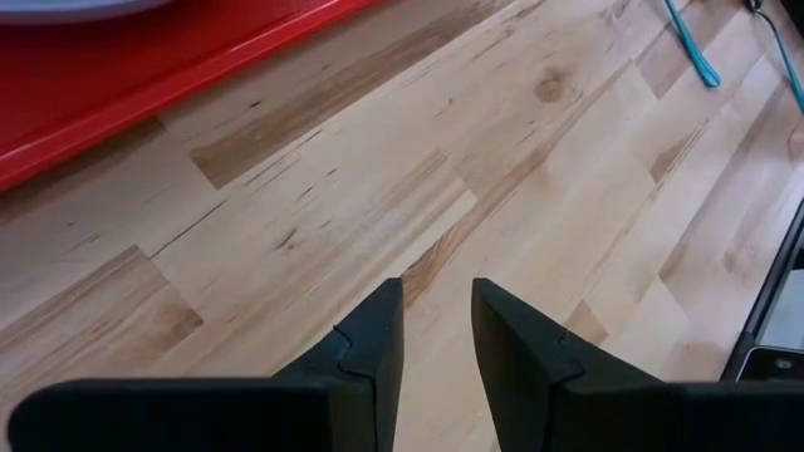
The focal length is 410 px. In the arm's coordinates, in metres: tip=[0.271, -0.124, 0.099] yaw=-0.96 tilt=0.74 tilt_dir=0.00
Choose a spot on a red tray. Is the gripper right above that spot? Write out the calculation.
Red tray: at (91, 74)
Going straight down, the gripper lands at: (328, 311)
Error right in the image: about -0.109 m
Error up in the image: about 0.098 m
Image right, in the arm's axes = (cos(yaw), sin(yaw)) = (cos(-0.96), sin(-0.96)) = (0.574, -0.819)
Image up, in the arm's axes = (-sin(yaw), cos(yaw)) = (0.819, 0.574)
Move = error right * image right + error up * image up = -0.109 * (0.574, -0.819) + 0.098 * (0.819, 0.574) = (0.018, 0.146) m
Goal = tip + move = (0.271, -0.124) + (0.018, 0.146) = (0.289, 0.022) m
Length of the move = sqrt(0.018^2 + 0.146^2) = 0.147 m
Lined up (within 0.02 m)? 0.147 >= 0.02, so no
